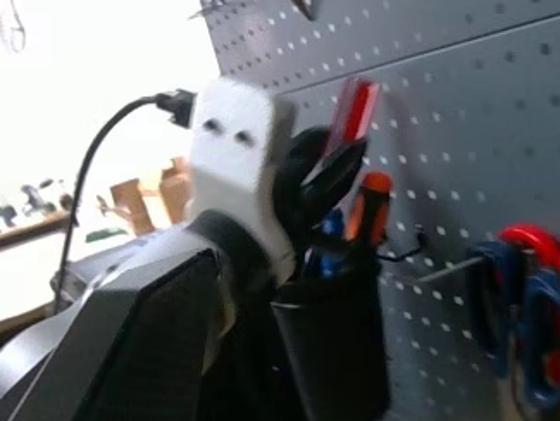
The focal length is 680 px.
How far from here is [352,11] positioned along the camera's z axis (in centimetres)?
44.5

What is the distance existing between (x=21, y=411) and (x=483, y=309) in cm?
33.1

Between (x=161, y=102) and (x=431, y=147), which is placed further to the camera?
(x=431, y=147)

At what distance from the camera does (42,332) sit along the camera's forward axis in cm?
33.3

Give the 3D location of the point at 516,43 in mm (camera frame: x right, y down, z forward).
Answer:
(113, -80, 315)

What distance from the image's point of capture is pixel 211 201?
0.340 metres

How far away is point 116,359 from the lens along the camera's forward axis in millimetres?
75

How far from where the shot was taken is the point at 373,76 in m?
0.446

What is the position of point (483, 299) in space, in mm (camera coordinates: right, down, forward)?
(112, 49, 364)

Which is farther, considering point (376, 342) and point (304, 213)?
point (376, 342)

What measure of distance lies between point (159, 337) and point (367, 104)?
0.362m

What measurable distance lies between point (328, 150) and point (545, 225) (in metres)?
0.135

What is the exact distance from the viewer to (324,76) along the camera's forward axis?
0.505 metres

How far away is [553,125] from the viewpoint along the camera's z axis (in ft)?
1.013

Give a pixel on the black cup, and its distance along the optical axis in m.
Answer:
(333, 345), 0.428 m

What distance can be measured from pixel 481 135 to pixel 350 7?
0.460ft

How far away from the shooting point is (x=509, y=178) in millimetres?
352

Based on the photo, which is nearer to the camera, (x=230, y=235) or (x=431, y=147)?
(x=230, y=235)
